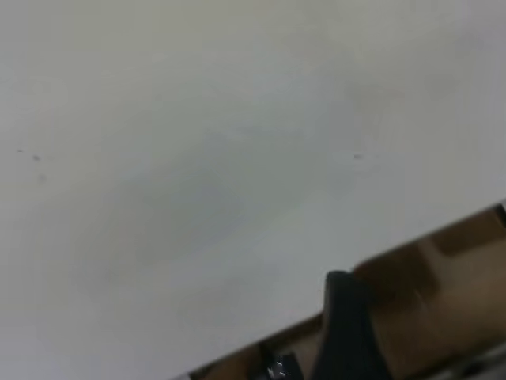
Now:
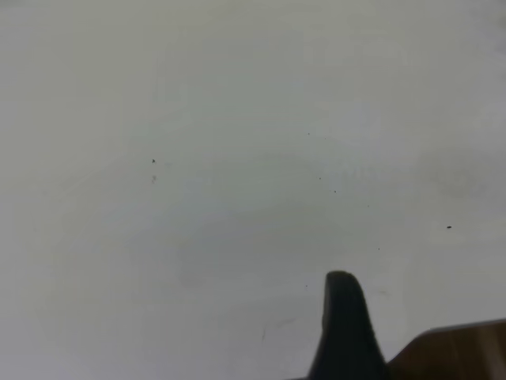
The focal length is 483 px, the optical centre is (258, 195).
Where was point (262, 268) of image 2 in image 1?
[183, 243]
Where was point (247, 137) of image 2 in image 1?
[133, 106]
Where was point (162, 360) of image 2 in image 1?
[100, 365]
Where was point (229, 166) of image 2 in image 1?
[121, 143]
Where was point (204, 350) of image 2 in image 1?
[142, 342]
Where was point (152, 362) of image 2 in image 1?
[90, 369]
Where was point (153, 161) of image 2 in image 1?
[33, 156]
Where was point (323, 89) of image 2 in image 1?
[202, 34]
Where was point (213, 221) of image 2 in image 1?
[118, 206]
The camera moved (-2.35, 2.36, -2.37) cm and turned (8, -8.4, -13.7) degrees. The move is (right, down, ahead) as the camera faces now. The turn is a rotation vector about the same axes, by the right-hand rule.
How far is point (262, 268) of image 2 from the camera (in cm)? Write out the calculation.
Same point in image 1: (183, 243)
Lens distortion: small
With the camera's turn undone = (183, 243) rotated by (-8, 8.4, 13.7) degrees = (236, 300)
Disparity in y = 300 - 268 = 32 px
Pixels from centre = 300 - 195 = 105 px
Depth = (focal length * move down - pixels from centre * move ahead) / disparity = (483 * 2.36 - 105 * (-2.37)) / 32 = (1139.88 - (-248.85)) / 32 = 1388.73 / 32 = 43.4 cm
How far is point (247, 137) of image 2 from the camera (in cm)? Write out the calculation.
Same point in image 1: (133, 106)
Lens distortion: small
With the camera's turn undone = (133, 106) rotated by (-8, 8.4, 13.7) degrees = (223, 158)
Disparity in x = 223 - 247 = -24 px
Pixels from centre = 223 - 258 = -35 px
Depth = (focal length * move right - pixels from centre * move ahead) / disparity = (483 * (-2.35) - (-35) * (-2.37)) / (-24) = (-1135.05 - 82.95) / (-24) = -1218 / (-24) = 50.8 cm
